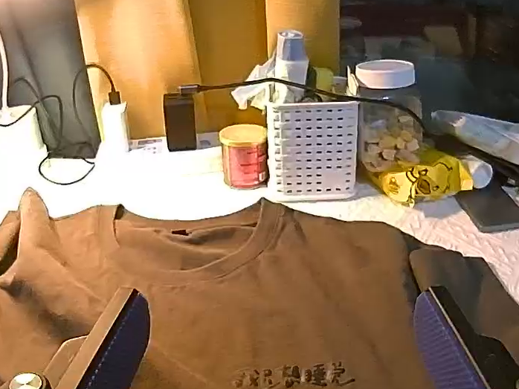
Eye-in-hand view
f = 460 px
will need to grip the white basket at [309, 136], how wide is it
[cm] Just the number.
9.5
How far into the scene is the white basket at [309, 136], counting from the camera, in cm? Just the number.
47.5
